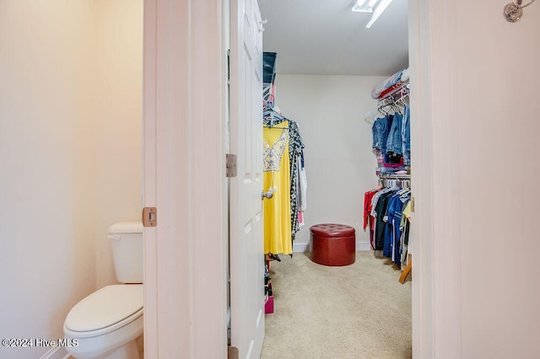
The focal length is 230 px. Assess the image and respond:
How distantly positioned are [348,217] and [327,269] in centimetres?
96

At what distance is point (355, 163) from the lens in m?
3.24

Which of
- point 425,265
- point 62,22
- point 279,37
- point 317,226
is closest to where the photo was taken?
point 425,265

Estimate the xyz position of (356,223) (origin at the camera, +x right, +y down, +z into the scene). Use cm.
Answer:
(124, 63, 324)

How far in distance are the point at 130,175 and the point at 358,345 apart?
1.83 metres

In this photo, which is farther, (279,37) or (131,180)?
(279,37)

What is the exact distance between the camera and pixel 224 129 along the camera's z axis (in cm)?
78

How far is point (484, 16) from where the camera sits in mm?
829

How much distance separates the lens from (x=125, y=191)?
1.55 m

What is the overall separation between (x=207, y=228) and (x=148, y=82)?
1.63 feet

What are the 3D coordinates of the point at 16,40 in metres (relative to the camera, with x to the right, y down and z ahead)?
(-1.18, -0.65, 1.05)

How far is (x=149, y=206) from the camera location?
0.70 metres

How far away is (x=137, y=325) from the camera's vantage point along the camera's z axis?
1043mm

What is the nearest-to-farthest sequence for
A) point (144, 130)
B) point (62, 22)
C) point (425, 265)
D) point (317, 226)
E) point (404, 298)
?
point (144, 130), point (425, 265), point (62, 22), point (404, 298), point (317, 226)

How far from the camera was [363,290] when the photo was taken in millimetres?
2059

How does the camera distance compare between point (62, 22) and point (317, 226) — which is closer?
point (62, 22)

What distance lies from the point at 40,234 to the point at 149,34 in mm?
1168

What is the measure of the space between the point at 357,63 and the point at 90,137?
2.90 meters

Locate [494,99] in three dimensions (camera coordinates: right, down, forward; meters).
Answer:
(0.81, -0.29, 0.82)

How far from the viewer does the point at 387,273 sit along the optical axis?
7.98 ft

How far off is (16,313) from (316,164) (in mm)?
2972

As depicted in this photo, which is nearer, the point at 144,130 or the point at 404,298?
the point at 144,130

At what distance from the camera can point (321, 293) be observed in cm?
201
